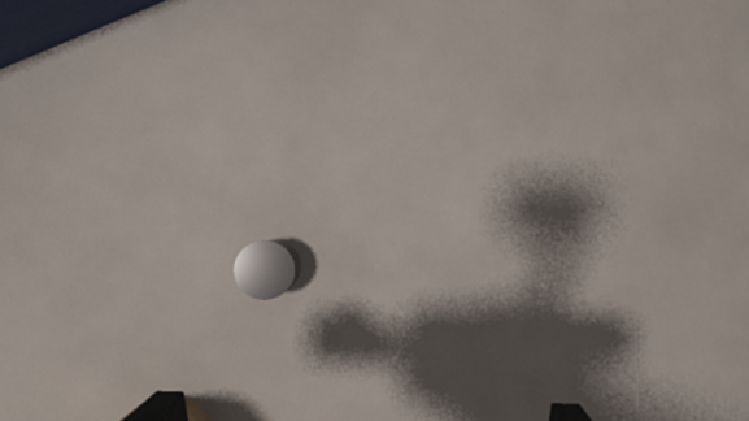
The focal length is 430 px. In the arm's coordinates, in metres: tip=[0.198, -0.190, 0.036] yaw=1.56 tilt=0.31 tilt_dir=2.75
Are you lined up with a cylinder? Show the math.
Cylinder: at (266, 269)
Going straight down, the gripper lands at: (361, 323)
Error right in the image: about -0.046 m
Error up in the image: about 0.031 m
Image right, in the arm's axes = (cos(yaw), sin(yaw)) = (cos(1.56), sin(1.56)) = (0.011, 1.000)
Image up, in the arm's axes = (-sin(yaw), cos(yaw)) = (-1.000, 0.011)
Move = error right * image right + error up * image up = -0.046 * (0.011, 1.000) + 0.031 * (-1.000, 0.011) = (-0.032, -0.046) m
Target = tip + move = (0.198, -0.190) + (-0.032, -0.046) = (0.166, -0.236) m
Length of the move = sqrt((-0.032)^2 + (-0.046)^2) = 0.056 m
Lined up (within 0.02 m)? 0.056 >= 0.02, so no
